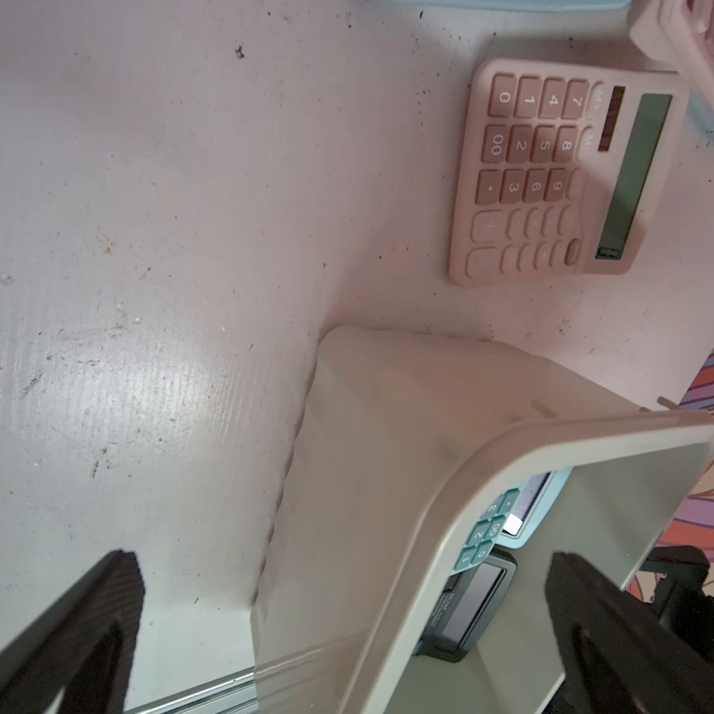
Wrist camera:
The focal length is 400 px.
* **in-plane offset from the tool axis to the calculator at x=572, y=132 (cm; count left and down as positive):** [-12.2, -8.9]
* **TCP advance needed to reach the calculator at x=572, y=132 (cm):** 20.3
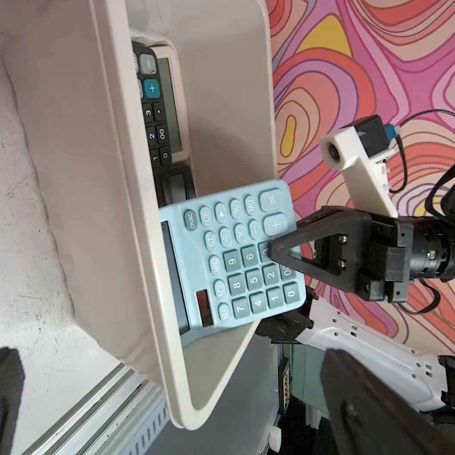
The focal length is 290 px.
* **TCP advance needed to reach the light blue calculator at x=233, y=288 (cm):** 14.6
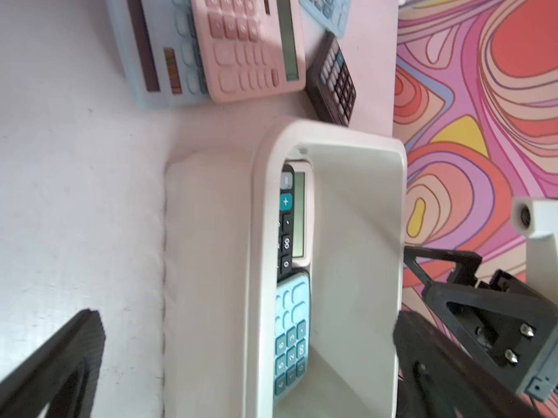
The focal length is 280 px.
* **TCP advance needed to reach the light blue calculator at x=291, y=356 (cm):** 12.7
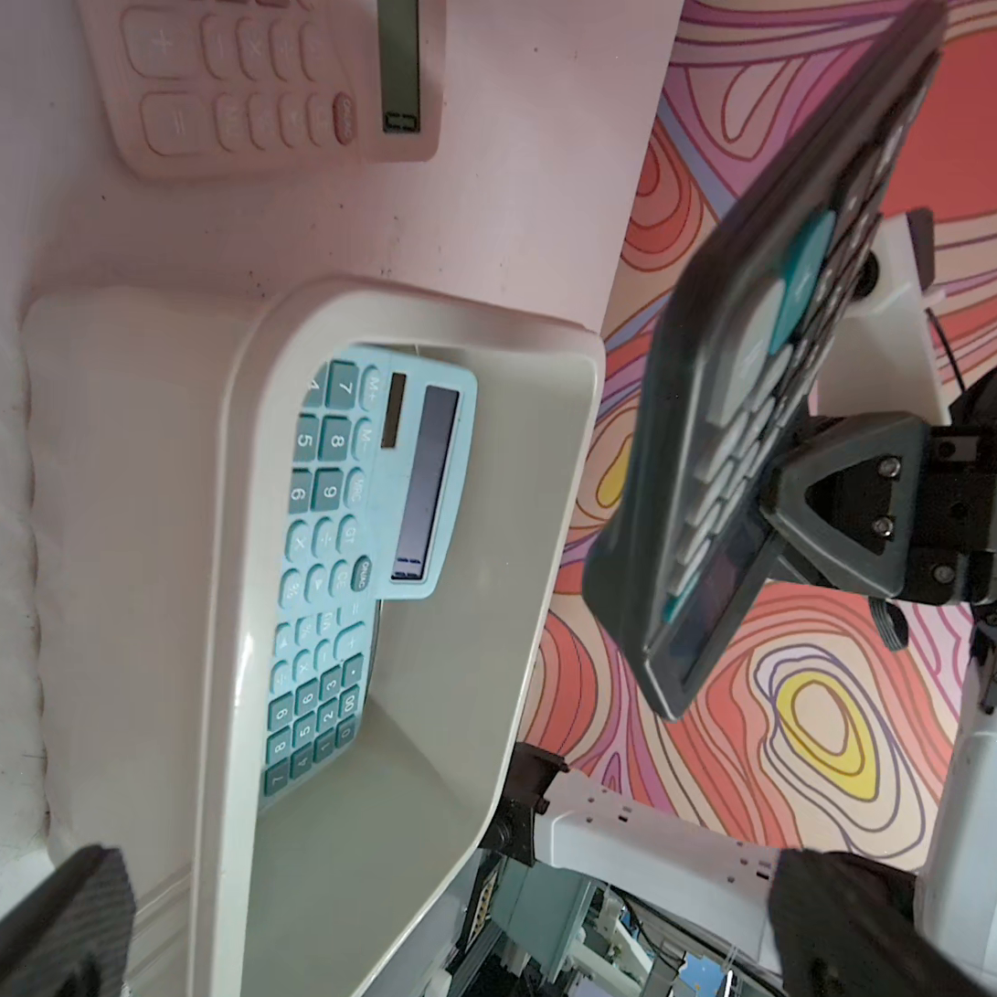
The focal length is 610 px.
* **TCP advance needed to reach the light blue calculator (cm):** 21.3
